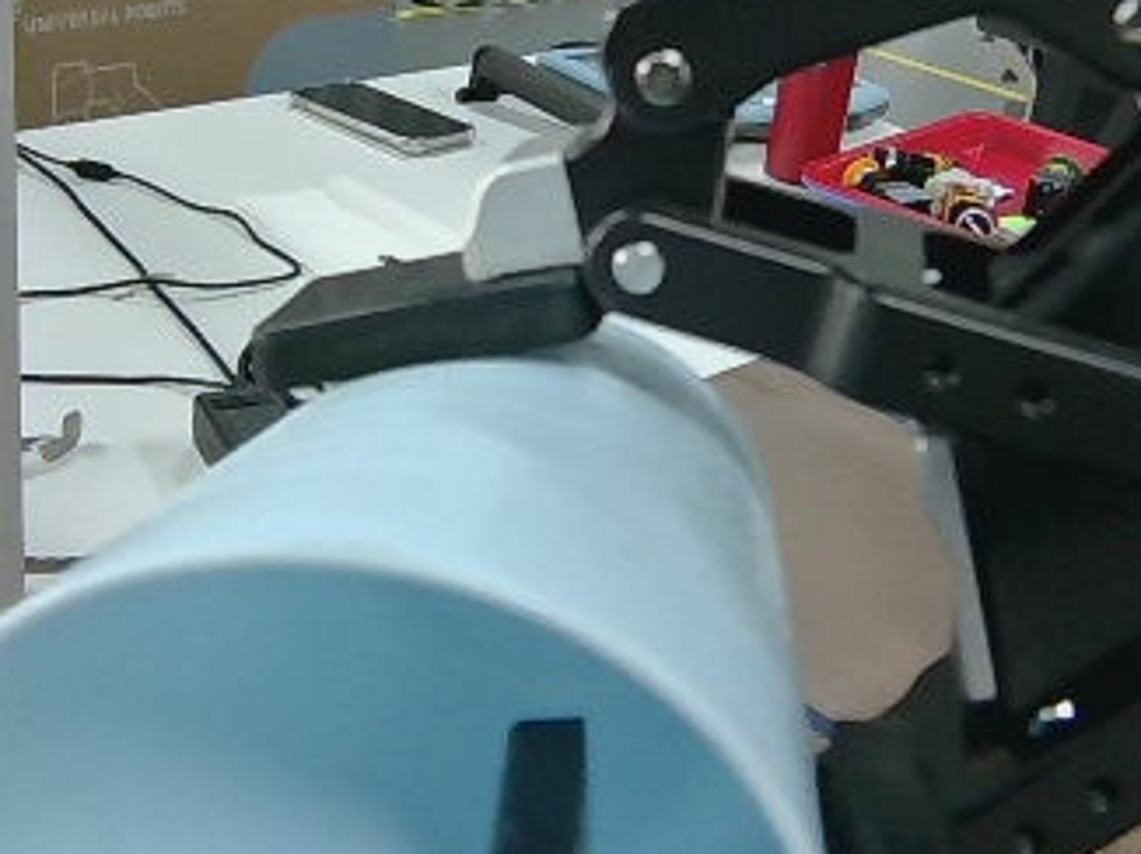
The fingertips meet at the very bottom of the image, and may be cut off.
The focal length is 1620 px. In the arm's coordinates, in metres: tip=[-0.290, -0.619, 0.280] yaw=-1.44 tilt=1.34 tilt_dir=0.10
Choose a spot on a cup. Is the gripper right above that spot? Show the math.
Cup: at (225, 743)
Going straight down, the gripper lands at: (736, 816)
Gap right in the image ≈ -0.052 m
Gap up in the image ≈ 0.011 m
Image right, in the arm's axes = (cos(yaw), sin(yaw)) = (cos(-1.44), sin(-1.44)) = (0.130, -0.991)
Image up, in the arm's axes = (-sin(yaw), cos(yaw)) = (0.991, 0.130)
Move = gap right × image right + gap up × image up = -0.052 × (0.130, -0.991) + 0.011 × (0.991, 0.130) = (0.004, 0.053) m
New position = tip + move = (-0.290, -0.619) + (0.004, 0.053) = (-0.286, -0.566) m
Distance to move = √(0.004² + 0.053²) = 0.053 m
Lined up (within 0.02 m)? 0.053 ≥ 0.02, so no
